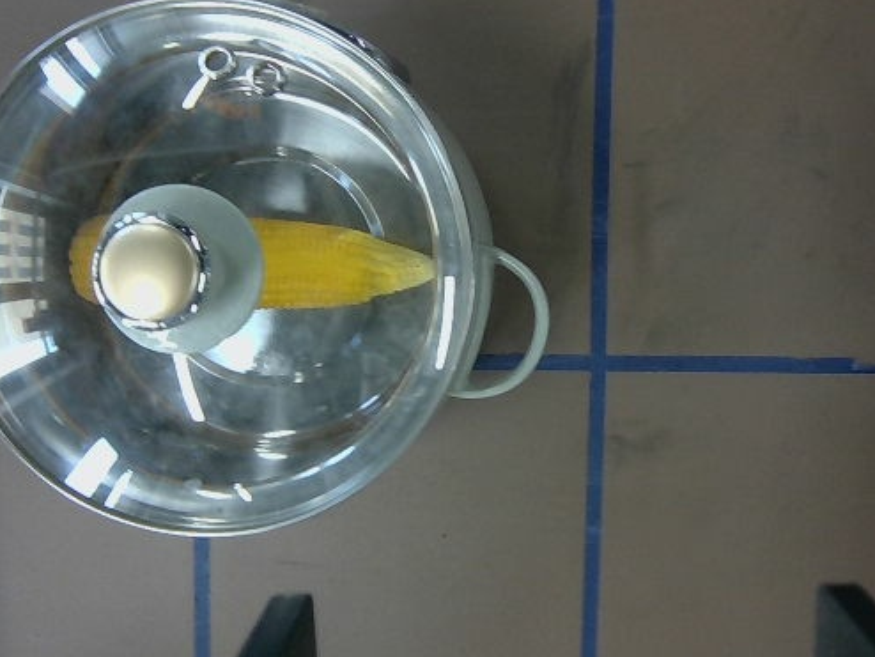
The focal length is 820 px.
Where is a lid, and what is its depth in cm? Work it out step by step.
Pixel: (282, 427)
Opposite edges: (57, 35), (358, 487)
Apparent size = √((358 - 57)² + (487 - 35)²) = 543 px
Actual size ≈ 25.7 cm
Depth = focal length · actual size / apparent size = 820 · 25.7 / 543 = 38.8 cm
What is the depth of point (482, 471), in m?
0.52
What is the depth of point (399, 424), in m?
0.38
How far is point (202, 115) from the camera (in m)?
0.43
